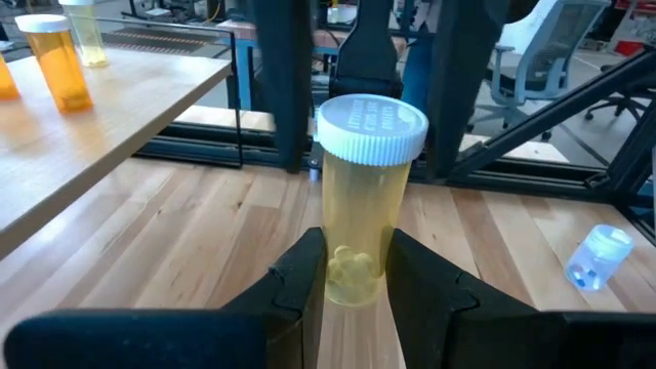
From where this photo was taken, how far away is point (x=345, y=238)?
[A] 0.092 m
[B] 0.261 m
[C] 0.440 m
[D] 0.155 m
[A] 0.092 m
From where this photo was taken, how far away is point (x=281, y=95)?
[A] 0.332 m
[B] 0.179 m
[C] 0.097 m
[C] 0.097 m
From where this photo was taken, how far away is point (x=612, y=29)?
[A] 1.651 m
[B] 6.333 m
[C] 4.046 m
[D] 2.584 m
[C] 4.046 m
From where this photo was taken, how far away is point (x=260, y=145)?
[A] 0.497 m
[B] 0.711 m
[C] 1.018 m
[A] 0.497 m
